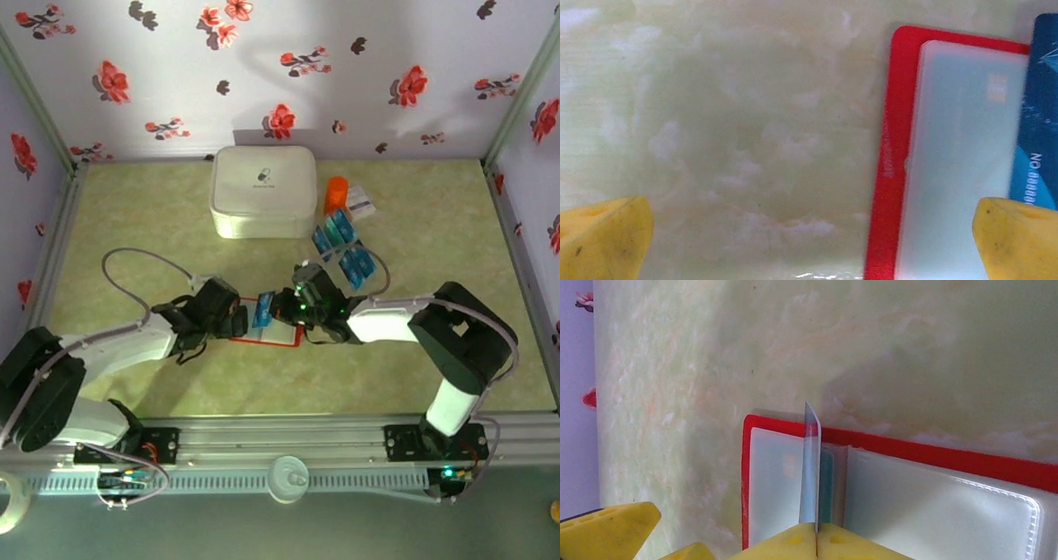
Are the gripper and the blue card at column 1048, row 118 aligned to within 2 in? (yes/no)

no

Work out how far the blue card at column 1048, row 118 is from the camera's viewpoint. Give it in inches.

about 5 in

